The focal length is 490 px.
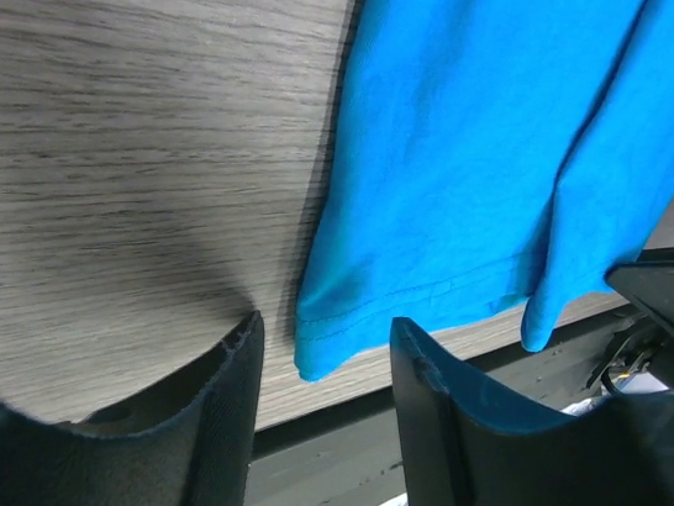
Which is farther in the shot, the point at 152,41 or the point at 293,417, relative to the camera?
the point at 293,417

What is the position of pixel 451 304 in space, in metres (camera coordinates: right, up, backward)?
(0.045, -0.020, -0.192)

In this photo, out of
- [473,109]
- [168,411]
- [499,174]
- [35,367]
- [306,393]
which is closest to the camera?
[168,411]

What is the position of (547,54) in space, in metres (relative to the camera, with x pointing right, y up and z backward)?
(0.062, 0.058, -0.142)

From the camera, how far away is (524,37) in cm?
13.3

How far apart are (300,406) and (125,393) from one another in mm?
75

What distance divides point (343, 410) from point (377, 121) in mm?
139

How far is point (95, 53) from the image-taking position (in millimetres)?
86

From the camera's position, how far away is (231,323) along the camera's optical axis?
0.477ft

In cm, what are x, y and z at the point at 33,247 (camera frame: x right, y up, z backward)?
(-6.3, 0.1, -10.0)

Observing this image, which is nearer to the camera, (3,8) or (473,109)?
(3,8)

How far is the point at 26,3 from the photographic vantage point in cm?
7.7

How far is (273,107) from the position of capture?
11.1 centimetres

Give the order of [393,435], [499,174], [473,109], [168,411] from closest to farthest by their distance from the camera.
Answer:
[168,411] → [473,109] → [499,174] → [393,435]

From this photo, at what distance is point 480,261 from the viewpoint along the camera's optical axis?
0.190m

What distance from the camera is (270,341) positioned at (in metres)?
0.160

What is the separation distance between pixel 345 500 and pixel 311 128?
8.86 inches

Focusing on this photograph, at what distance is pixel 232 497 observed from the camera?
0.291 feet

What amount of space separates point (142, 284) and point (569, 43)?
140mm

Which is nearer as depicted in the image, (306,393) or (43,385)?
(43,385)

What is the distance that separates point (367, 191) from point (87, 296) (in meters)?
0.075

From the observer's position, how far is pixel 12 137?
0.087 m

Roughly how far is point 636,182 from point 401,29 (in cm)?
16.3
